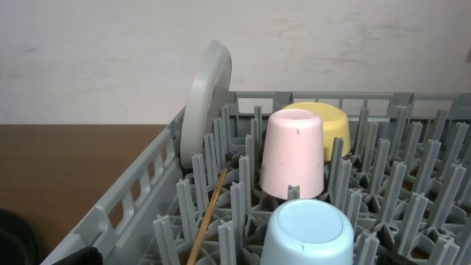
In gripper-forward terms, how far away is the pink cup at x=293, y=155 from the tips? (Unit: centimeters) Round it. 20
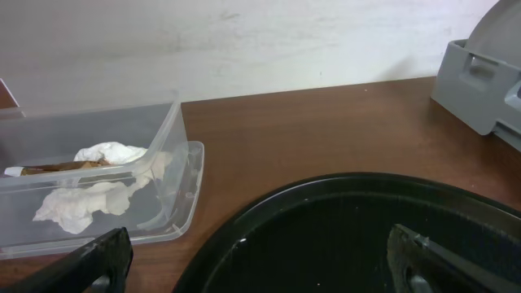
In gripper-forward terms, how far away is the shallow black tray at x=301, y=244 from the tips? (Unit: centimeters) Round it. 13
